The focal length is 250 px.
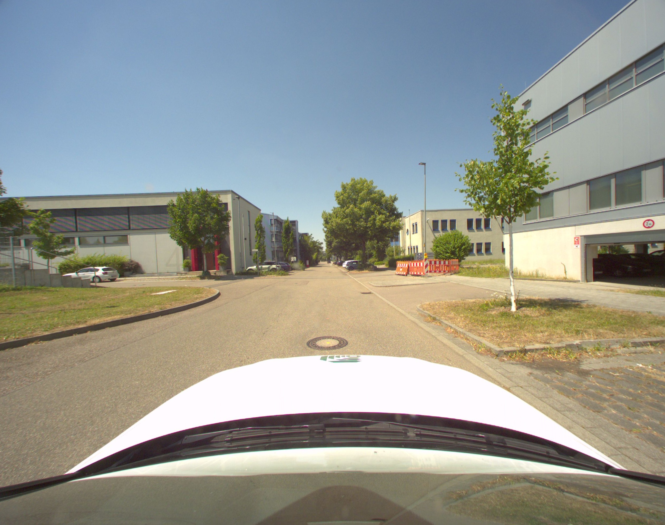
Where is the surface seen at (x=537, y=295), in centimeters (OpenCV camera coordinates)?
(650, 109, 807)

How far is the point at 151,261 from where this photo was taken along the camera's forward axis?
28438 mm

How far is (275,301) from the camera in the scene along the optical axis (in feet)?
31.9

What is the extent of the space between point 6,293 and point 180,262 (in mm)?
20164

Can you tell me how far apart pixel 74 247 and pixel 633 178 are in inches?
1840

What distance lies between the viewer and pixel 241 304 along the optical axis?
918cm

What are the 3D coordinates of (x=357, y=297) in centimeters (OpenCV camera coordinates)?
(85, 152, 1054)

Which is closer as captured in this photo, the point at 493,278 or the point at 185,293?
the point at 185,293

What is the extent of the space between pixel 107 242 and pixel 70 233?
12.8 ft

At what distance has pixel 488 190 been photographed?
598 centimetres

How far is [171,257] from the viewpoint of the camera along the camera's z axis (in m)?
28.5

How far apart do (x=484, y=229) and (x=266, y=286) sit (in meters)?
32.3

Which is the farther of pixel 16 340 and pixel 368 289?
pixel 368 289

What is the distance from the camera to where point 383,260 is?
155ft

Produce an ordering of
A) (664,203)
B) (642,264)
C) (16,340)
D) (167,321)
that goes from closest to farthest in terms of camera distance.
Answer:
(16,340) → (167,321) → (664,203) → (642,264)

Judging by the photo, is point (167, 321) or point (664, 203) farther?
point (664, 203)

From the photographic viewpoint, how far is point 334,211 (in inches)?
1222

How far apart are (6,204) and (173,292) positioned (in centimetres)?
1061

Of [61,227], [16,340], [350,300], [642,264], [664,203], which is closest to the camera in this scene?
[16,340]

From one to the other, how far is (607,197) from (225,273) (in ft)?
99.4

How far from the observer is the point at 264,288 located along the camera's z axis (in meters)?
14.7

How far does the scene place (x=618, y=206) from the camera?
12.4 m

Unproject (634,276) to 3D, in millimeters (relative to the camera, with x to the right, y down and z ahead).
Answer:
(19021, 977, 15934)
